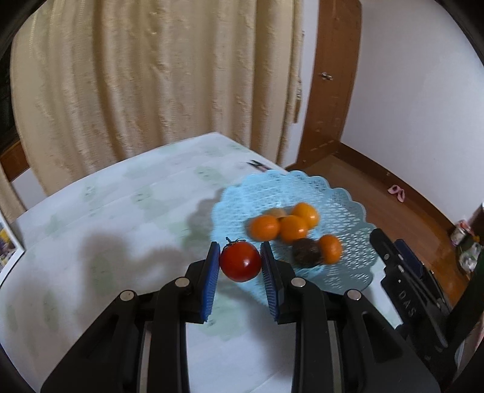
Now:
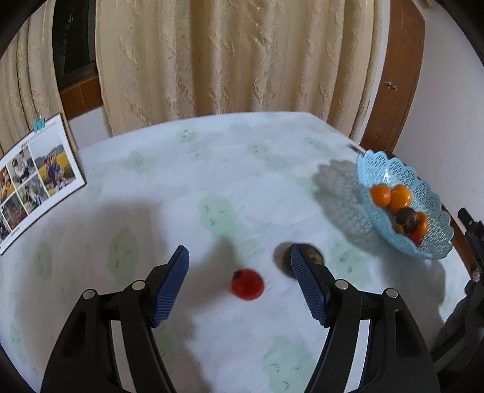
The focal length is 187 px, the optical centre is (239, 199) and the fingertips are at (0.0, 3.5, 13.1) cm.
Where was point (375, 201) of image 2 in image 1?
[256, 236]
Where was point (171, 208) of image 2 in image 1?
[72, 272]
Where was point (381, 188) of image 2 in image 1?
[263, 219]
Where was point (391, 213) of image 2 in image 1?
[284, 244]
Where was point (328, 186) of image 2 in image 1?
[203, 226]
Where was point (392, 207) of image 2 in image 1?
[285, 236]
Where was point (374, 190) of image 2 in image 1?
[252, 223]
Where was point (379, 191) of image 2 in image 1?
[259, 223]
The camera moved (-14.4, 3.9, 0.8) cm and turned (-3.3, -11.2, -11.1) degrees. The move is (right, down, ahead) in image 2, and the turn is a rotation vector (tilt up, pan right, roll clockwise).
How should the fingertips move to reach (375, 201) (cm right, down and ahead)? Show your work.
Same point in image 1: (256, 236)
Lens distortion: too large to triangulate
Depth by eye ≈ 22.5 cm
Right of the camera ≈ 20.4 cm
Down from the camera ≈ 0.3 cm
From the fingertips = (right, down, depth) − fingertips = (20.4, 0.3, 22.5) − (0.0, 3.5, 13.1) = (20.4, -3.2, 9.4) cm
Between the fingers? no
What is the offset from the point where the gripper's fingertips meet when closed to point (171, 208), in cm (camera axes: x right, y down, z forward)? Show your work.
Same point in image 1: (72, 272)
Lens distortion: too large to triangulate
Depth by eye ≈ 22.5 cm
Right of the camera ≈ -8.6 cm
Down from the camera ≈ 1.1 cm
From the fingertips = (right, down, depth) − fingertips = (-8.6, 1.1, 22.5) − (0.0, 3.5, 13.1) = (-8.6, -2.4, 9.4) cm
Between the fingers? no
